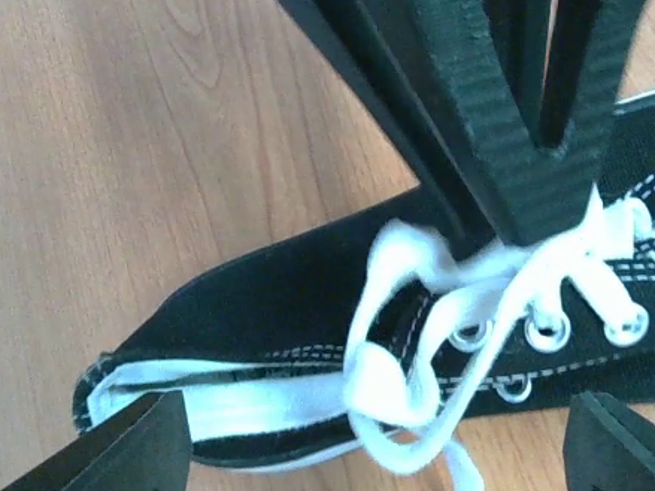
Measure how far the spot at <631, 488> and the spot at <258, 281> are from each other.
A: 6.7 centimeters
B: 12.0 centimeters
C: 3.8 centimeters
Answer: B
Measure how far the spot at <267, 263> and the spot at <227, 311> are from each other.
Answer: 1.8 centimeters.
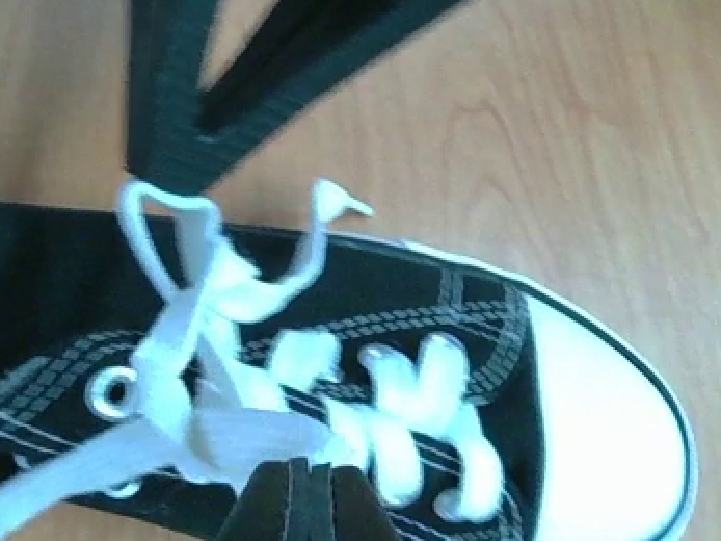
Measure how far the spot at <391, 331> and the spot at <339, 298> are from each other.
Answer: 1.5 centimeters.
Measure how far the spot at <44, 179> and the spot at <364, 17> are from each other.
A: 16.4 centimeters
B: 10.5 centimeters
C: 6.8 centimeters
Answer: B
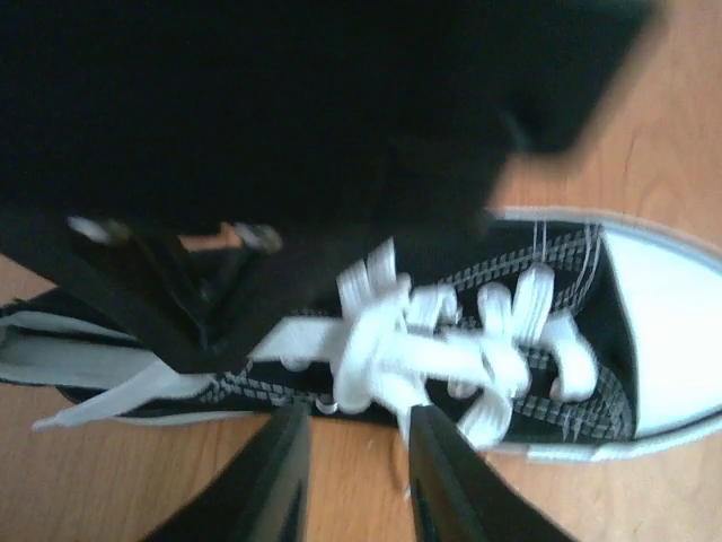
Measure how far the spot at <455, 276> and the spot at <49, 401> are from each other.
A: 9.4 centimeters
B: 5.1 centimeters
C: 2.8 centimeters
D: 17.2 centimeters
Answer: D
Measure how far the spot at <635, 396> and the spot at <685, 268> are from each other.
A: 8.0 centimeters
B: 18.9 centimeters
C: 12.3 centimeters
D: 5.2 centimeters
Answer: D
